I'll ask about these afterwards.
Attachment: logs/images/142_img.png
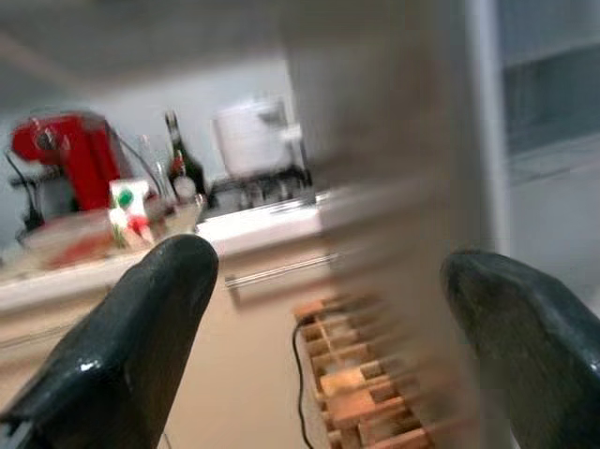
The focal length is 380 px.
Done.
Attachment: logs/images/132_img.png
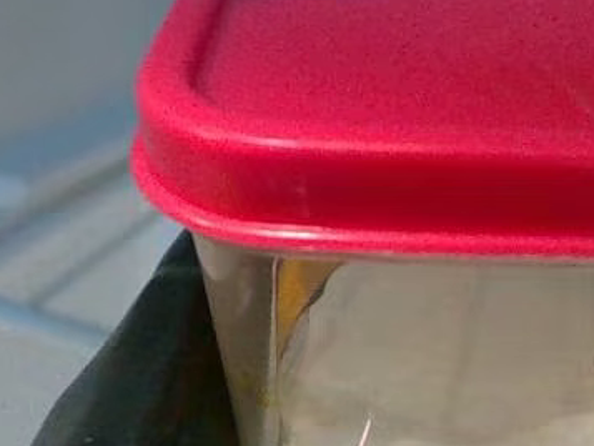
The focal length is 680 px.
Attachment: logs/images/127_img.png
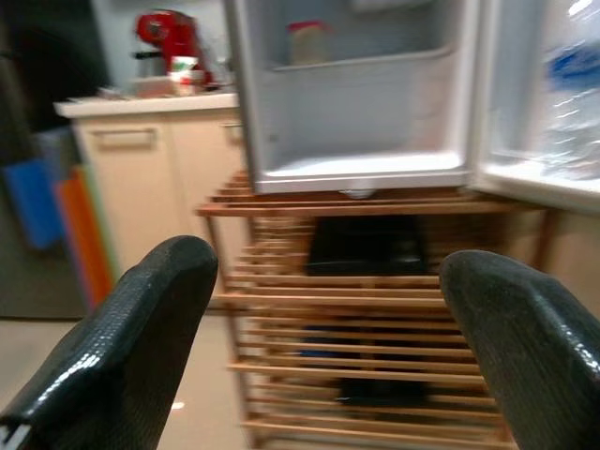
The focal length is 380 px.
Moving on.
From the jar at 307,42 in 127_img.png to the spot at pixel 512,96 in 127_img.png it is 0.373 metres.
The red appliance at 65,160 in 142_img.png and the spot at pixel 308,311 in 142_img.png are 0.620 metres apart.
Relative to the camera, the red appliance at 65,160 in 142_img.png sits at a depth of 0.813 metres.
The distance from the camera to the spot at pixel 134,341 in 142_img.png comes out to 0.061 metres.
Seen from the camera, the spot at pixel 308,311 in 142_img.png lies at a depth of 0.651 metres.
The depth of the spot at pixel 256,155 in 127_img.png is 0.674 metres.
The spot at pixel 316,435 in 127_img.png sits 0.894 metres from the camera.
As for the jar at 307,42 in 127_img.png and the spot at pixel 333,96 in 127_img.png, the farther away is the spot at pixel 333,96 in 127_img.png.
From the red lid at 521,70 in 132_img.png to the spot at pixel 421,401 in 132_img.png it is 0.034 metres.
